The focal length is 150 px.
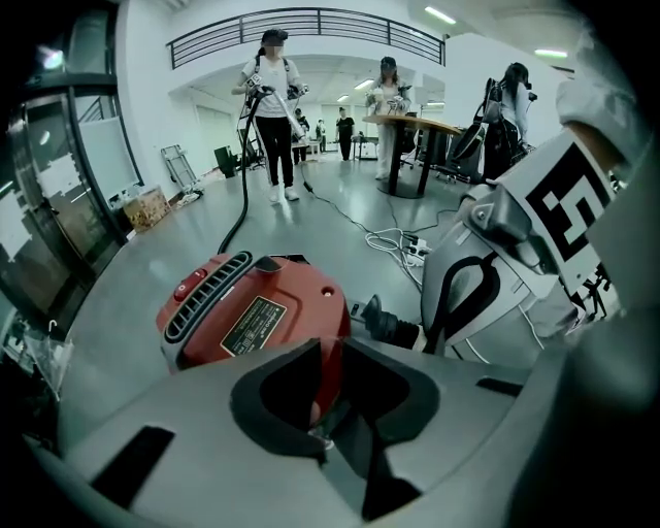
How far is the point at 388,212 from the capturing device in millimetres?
1289

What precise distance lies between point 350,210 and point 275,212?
678 millimetres

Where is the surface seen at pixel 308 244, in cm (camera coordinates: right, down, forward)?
(-13.7, -10.9, 98.5)

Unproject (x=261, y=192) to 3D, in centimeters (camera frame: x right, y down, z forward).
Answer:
(-90.7, -92.1, 185.5)

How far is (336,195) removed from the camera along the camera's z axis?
1614 millimetres

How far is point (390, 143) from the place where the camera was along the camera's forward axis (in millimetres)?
1687

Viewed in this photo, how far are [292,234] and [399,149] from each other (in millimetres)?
1369

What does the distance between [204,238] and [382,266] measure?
140.7cm

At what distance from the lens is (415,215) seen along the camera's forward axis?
4.158 feet

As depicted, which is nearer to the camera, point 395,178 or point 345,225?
point 345,225

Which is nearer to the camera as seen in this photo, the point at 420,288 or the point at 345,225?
the point at 420,288

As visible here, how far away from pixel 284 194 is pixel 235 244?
0.985 meters

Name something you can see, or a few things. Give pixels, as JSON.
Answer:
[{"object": "grey floor", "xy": [113, 298]}, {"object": "red canister vacuum cleaner", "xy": [257, 308]}, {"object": "vent grille", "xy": [205, 294]}]

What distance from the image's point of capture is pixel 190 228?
1.293m

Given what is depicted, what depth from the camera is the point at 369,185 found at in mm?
1881

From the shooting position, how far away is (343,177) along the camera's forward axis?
7.113ft

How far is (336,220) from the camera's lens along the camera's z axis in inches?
47.63

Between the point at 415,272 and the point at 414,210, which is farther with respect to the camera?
the point at 414,210
